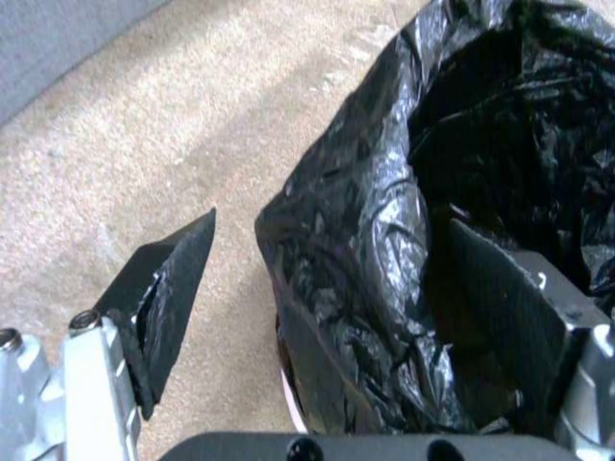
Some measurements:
**Has the surface at (2, 179) got more than 47 cm of space between it and the camera? (Y/N)**
N.

**Determine the distance from the surface at (66, 158) to the surface at (157, 230).**
Approximately 10.9 cm.

**How long would a straight line from the surface at (163, 201) to the surface at (4, 228) be?**
Approximately 14.0 cm.

**What distance is there between the surface at (172, 215) and the surface at (391, 25)?**
Approximately 45.2 cm.

